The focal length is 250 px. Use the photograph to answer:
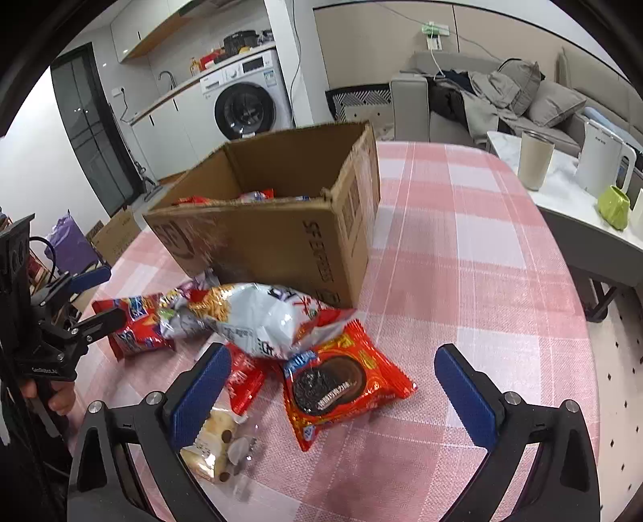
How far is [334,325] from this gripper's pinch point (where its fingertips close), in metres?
0.068

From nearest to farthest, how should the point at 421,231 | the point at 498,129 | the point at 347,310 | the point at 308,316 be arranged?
1. the point at 308,316
2. the point at 347,310
3. the point at 421,231
4. the point at 498,129

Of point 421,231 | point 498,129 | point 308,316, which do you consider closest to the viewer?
point 308,316

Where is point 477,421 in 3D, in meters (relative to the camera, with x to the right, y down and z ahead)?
(0.050, 0.049, 0.063)

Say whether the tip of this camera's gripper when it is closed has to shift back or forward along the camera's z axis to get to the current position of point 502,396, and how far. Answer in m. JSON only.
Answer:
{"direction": "back", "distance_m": 0.067}

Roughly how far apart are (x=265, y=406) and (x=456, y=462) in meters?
0.162

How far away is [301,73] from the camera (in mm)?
1322

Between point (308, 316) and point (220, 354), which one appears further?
point (308, 316)

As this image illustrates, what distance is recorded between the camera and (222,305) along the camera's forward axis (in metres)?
0.167

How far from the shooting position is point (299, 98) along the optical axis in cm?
149.2

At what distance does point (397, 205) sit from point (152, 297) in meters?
0.355

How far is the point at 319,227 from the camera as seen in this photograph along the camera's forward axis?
154 mm

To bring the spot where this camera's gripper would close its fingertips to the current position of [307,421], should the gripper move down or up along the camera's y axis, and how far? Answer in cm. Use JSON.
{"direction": "down", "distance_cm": 6.0}

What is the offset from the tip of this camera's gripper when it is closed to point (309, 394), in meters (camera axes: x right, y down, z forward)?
(-0.017, 0.045, 0.028)

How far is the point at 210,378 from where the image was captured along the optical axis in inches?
3.38

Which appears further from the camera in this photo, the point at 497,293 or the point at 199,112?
the point at 199,112

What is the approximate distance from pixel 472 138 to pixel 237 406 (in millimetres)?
1608

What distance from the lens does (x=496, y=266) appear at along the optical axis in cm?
23.5

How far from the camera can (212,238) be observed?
19.9cm

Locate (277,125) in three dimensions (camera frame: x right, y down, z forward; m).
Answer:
(-0.428, -1.193, 1.630)

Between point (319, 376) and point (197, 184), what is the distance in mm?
285

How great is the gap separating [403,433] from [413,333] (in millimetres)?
88

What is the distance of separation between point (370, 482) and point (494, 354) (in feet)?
0.483

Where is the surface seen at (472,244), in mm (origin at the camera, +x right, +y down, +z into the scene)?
(169, -41, 262)

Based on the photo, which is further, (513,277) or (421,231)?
(421,231)

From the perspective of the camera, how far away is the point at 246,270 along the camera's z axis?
0.726ft

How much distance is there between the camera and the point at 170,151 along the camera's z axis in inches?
80.14
